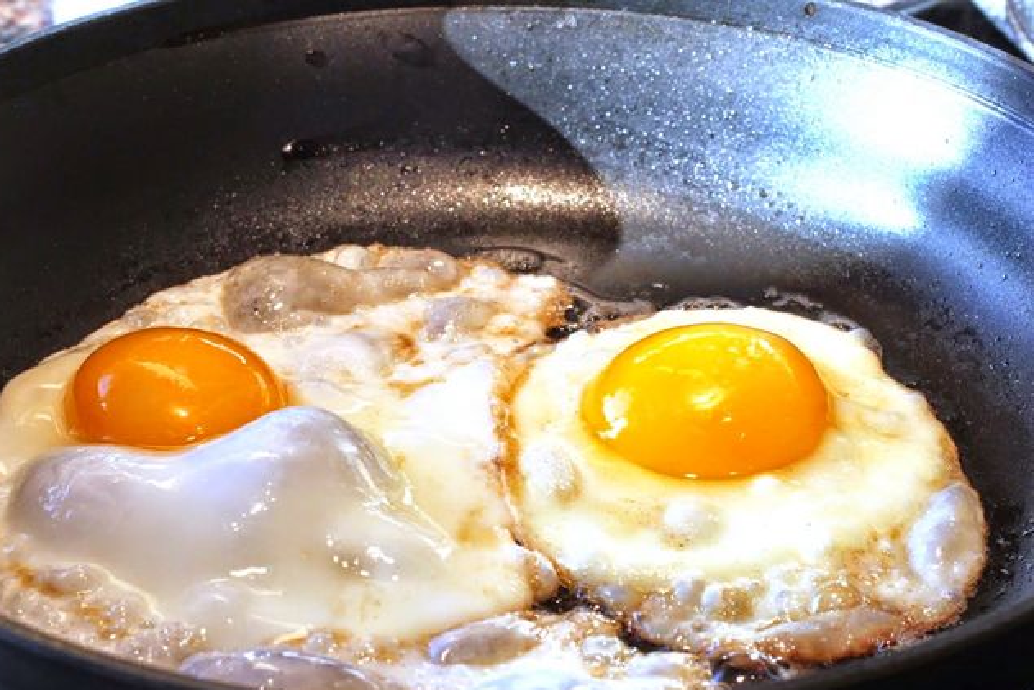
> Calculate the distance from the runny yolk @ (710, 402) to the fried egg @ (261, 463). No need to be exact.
~3 inches
